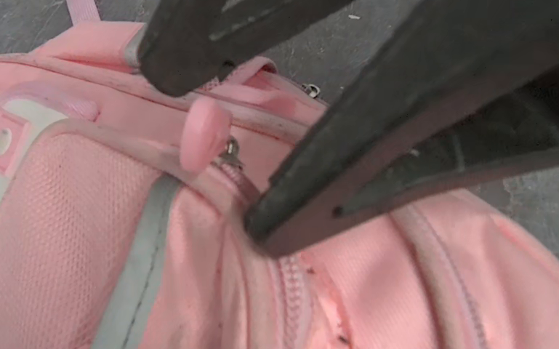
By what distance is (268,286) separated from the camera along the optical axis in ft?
0.323

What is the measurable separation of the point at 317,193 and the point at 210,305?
4.1 centimetres

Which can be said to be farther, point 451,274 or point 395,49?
point 451,274

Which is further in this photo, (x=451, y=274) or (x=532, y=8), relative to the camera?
(x=451, y=274)

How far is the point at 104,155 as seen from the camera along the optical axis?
14.8 cm

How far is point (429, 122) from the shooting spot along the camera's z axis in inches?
2.80

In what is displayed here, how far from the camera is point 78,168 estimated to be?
0.505 feet

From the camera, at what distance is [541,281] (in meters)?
0.121

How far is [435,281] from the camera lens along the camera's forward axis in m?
0.110

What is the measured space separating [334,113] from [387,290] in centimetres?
5.1

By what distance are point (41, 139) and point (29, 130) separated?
0.166 feet

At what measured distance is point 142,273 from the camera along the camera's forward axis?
4.36 inches

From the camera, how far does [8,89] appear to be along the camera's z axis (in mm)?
235

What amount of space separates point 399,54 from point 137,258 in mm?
75

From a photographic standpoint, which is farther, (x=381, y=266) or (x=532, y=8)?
(x=381, y=266)

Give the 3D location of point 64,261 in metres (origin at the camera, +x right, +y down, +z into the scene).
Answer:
(-0.066, 0.025, 0.144)

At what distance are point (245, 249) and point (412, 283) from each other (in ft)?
0.127

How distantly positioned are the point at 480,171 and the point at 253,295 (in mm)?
49

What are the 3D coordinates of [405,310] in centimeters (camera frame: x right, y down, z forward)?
(2.7, 2.8, 10.9)

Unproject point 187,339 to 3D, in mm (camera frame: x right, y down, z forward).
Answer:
(-20, 33, 104)

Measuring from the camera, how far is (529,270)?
121 millimetres
